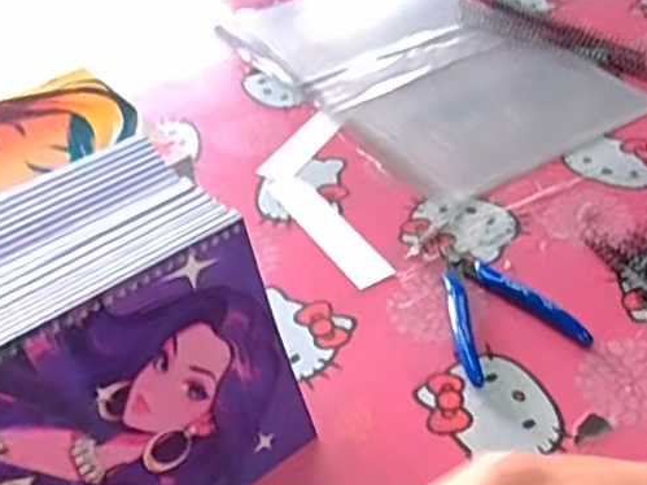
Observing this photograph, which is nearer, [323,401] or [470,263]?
[323,401]

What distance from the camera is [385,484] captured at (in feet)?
1.393

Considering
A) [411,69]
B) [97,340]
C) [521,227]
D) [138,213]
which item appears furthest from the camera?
[411,69]

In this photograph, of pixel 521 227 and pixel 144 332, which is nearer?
pixel 144 332

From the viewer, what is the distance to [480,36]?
31.16 inches

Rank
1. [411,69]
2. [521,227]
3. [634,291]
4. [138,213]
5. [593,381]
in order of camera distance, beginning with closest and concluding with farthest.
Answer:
[138,213] < [593,381] < [634,291] < [521,227] < [411,69]

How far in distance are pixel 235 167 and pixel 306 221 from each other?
9.5 cm

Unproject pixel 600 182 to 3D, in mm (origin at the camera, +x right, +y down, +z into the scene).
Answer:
(224, -49, 609)

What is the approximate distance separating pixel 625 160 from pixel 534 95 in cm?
11.7

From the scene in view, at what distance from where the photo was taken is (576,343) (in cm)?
48.1

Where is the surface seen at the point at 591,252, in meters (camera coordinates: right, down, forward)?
(0.193, 0.007, 0.542)

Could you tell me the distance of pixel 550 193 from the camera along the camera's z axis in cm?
59.9

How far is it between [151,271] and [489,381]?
0.221m

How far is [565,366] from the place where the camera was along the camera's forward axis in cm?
46.9

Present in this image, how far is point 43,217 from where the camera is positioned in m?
0.389

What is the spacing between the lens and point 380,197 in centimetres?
60.4

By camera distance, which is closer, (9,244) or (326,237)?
(9,244)

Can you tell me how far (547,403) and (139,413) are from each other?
23.5 centimetres

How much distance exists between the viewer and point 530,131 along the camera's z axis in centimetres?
65.7

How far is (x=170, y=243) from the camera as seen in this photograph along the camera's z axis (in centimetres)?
36.9

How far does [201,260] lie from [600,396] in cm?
25.3

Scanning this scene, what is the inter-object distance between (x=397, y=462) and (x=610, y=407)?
13.1cm

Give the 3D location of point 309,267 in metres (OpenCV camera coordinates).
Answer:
(-0.010, 0.018, 0.555)
